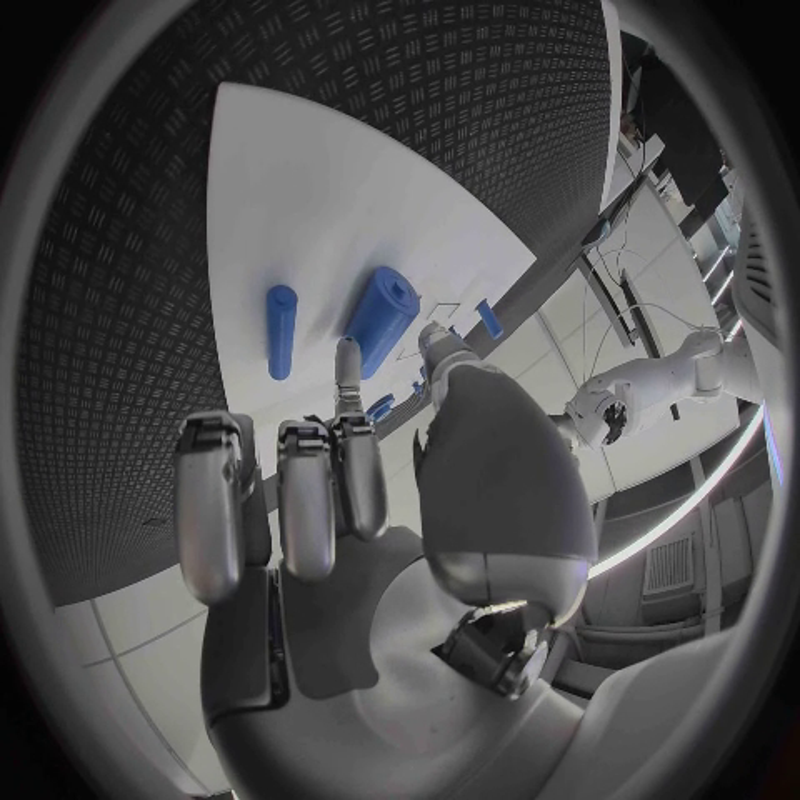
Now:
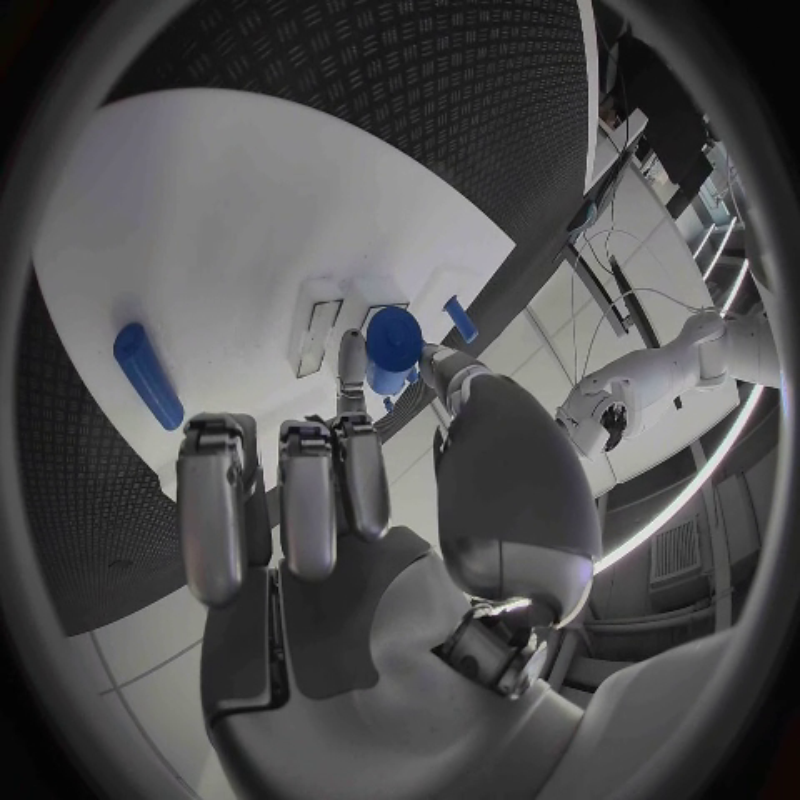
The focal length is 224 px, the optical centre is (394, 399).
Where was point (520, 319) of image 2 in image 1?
[531, 322]
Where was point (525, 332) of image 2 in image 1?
[536, 335]
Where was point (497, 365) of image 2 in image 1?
[505, 365]
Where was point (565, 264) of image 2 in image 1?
[578, 273]
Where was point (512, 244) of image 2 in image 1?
[531, 254]
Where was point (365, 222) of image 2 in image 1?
[442, 242]
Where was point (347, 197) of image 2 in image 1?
[436, 224]
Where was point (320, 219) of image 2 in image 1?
[418, 236]
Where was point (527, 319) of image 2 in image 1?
[538, 322]
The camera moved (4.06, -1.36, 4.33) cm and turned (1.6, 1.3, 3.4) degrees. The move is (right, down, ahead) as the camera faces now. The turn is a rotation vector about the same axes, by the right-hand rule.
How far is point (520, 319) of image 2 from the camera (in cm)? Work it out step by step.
In image 1: (531, 322)
Lens distortion: too large to triangulate
Estimated depth ≈ 120.6 cm
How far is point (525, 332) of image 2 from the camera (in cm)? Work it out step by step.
In image 1: (536, 335)
Lens distortion: too large to triangulate
Estimated depth ≈ 120.8 cm
